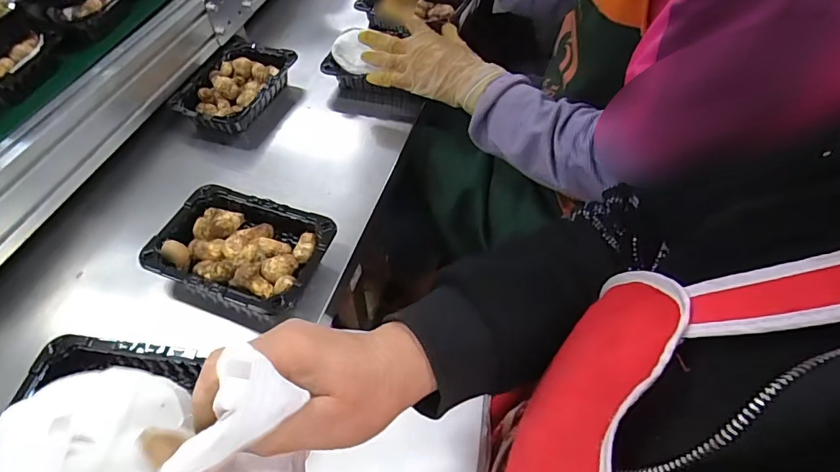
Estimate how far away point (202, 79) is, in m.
0.70
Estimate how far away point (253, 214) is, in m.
0.49
